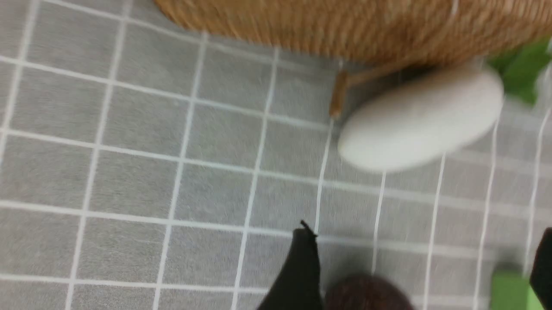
Query: So how long's the white vegetable at (437, 113)? In centimeters, please.
Result: 12.0 cm
Query: Compared to 2 cm, is the white vegetable at (437, 113) wider? Answer yes or no.
Result: yes
Query: What is the depth value of the white vegetable at (437, 113)? In centimeters, please.
Result: 24.4 cm
